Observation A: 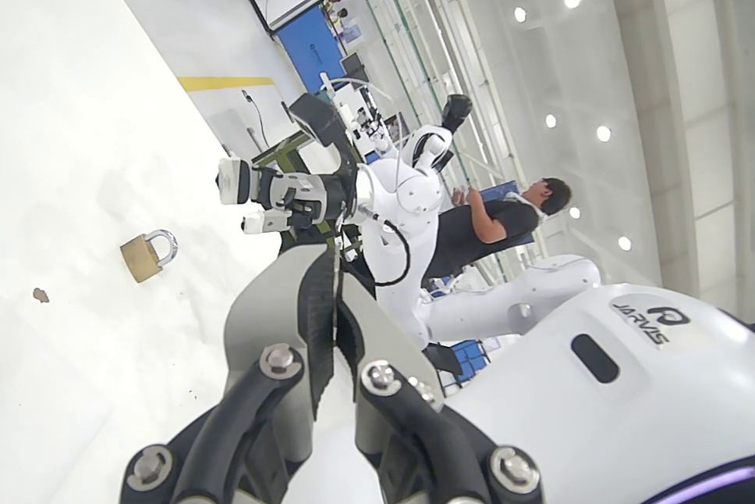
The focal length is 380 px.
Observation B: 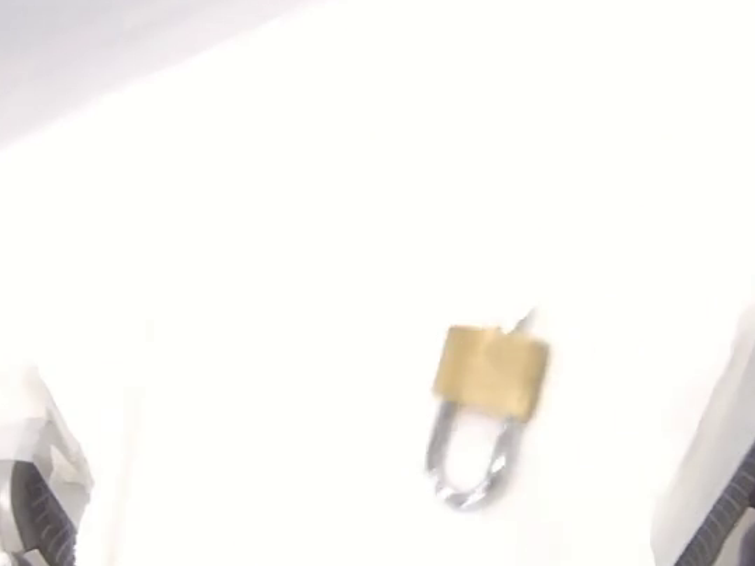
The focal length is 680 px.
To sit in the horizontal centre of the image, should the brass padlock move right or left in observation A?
right
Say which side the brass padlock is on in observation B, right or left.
right
